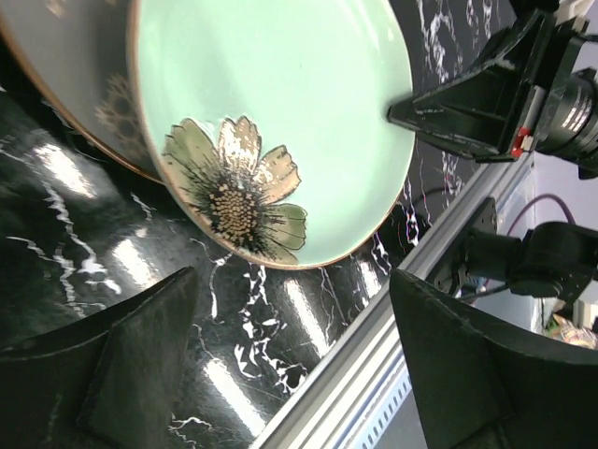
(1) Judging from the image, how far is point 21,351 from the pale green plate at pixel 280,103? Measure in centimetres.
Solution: roughly 18.6 centimetres
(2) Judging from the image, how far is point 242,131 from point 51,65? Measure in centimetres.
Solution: roughly 8.8 centimetres
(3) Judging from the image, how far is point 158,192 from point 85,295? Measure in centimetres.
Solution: roughly 6.8 centimetres
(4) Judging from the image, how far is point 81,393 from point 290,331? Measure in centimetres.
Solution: roughly 24.7 centimetres
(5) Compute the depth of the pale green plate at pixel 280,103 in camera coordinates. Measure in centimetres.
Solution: That's 21.7 centimetres.
